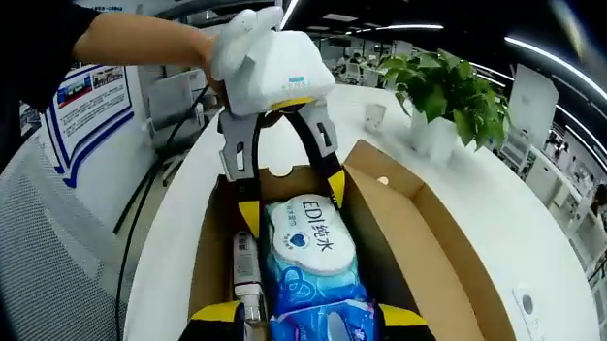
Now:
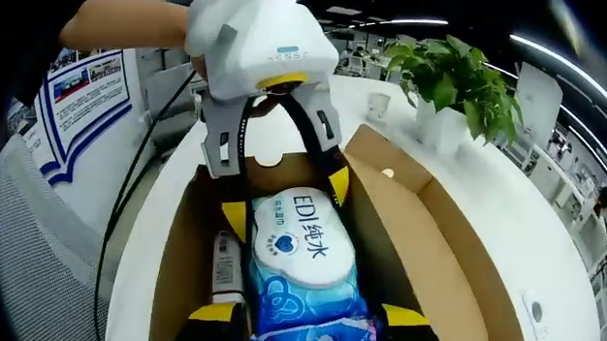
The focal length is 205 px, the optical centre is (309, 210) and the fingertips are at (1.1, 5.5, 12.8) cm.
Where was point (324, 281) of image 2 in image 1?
[331, 269]
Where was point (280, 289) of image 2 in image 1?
[296, 276]
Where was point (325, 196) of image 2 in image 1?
[328, 201]
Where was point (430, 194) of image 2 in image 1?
[422, 198]
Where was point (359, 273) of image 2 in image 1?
[359, 264]
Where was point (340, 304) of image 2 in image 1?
[345, 288]
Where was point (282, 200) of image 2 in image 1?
[293, 205]
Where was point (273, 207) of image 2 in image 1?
[286, 211]
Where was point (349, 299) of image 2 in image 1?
[351, 285]
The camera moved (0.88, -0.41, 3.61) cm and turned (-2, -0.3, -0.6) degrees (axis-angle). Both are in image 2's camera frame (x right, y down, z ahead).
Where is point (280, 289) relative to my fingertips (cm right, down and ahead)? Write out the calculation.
Match in image 1: (296, 276)
Lens distortion: small
Corrected for the turn = (296, 276) rotated by (2, 0.3, 0.6) degrees = (297, 268)
Shift in y = 268 - 289 = -21 px
Pixels from centre = 268 - 210 = 58 px
Depth = (focal length × move down - pixels from centre × move ahead) / shift = (205 × (-0.41) - 58 × 3.61) / (-21) = (-84.05 - 209.38) / (-21) = -293.43 / (-21) = 14.0 cm
Right of the camera ≈ -2.1 cm
Down from the camera ≈ 5.7 cm
Offset = (right, down, depth) - fingertips = (-2.1, 5.7, 14.0) - (1.1, 5.5, 12.8) = (-3.2, 0.2, 1.2) cm
Between the fingers? maybe
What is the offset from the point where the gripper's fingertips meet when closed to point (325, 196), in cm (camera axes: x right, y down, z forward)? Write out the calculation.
Match in image 1: (328, 201)
Lens distortion: small
Corrected for the turn = (328, 201) rotated by (2, 0.3, 0.6) degrees = (329, 194)
Shift in x = 329 - 325 = 4 px, too small to triangulate
Depth ≈ 20.3 cm
Right of the camera = (x - centre x) × depth / focal length = (325 - 309) × 20.3 / 205 = 1.6 cm
Down from the camera = (y - centre y) × depth / focal length = (196 - 210) × 20.3 / 205 = -1.4 cm
Offset = (right, down, depth) - fingertips = (1.6, -1.4, 20.3) - (1.1, 5.5, 12.8) = (0.5, -6.9, 7.5) cm
Between the fingers? no
